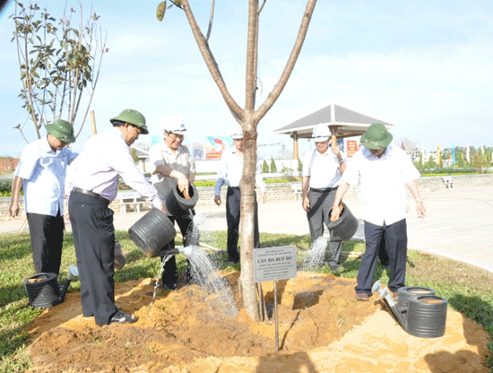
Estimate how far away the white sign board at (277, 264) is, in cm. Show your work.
Endpoints: (253, 264), (296, 264)
Real span ≈ 33.6 cm
Span in the image = 296 - 253 = 43 px
Focal length ≈ 410 px
Depth = focal length × real span / span in the image = 410 × 33.6 / 43 = 320.4 cm
